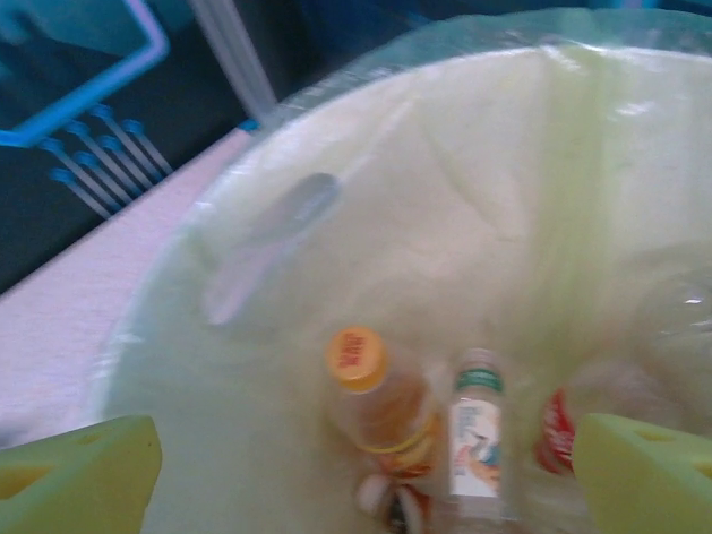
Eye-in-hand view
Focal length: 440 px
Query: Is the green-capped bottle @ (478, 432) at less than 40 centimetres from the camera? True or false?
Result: True
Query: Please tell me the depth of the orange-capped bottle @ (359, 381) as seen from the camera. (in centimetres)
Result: 23.2 centimetres
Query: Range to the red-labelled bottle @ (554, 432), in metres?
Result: 0.284 metres
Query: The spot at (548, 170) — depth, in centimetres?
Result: 20.4 centimetres
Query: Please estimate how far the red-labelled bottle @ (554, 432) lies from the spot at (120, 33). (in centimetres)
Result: 61.1 centimetres
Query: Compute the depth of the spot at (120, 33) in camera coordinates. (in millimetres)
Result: 525 millimetres
